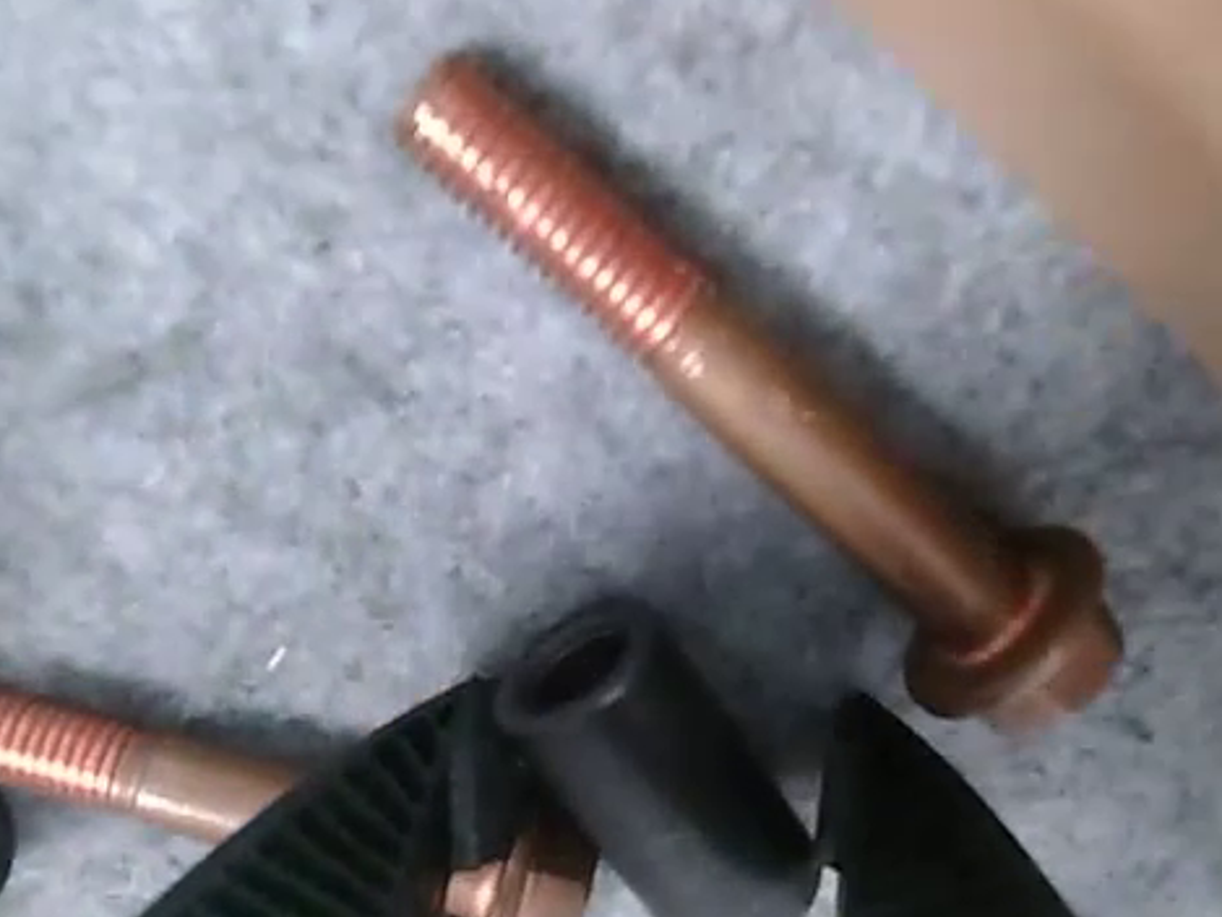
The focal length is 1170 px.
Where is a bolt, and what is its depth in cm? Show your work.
Location: (1017, 636)
Opposite edges: (425, 166), (1095, 692)
Apparent span = √((1095 − 425)² + (692 − 166)²) = 852 px
Real span ≈ 6.8 cm
Distance from the camera = focal length × real span / apparent span = 1170 × 6.8 / 852 = 9.3 cm
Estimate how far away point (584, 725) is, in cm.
10.0
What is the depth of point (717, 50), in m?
0.09
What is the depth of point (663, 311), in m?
0.09
